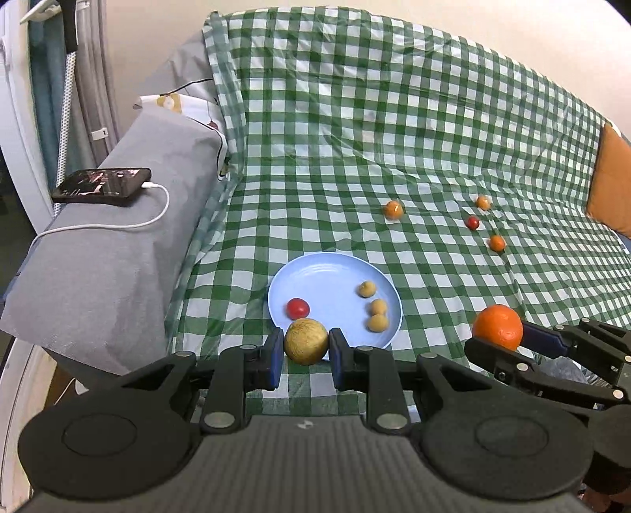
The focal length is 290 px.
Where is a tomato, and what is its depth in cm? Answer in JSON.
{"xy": [296, 307], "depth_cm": 39.6}
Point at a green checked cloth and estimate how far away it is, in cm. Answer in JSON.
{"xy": [349, 111], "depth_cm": 66.4}
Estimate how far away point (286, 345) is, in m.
0.13
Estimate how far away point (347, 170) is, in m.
0.69
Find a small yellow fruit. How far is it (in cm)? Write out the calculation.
Pixel: (307, 337)
Endpoints: (306, 318), (306, 364)
Apparent span = 364 - 318 = 46 px
Actual span ≈ 2.2 cm
Distance from the camera = focal length · actual span / apparent span = 290 · 2.2 / 46 = 13.9 cm
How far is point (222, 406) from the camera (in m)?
0.06
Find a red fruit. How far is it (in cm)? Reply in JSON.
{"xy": [472, 223], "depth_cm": 59.6}
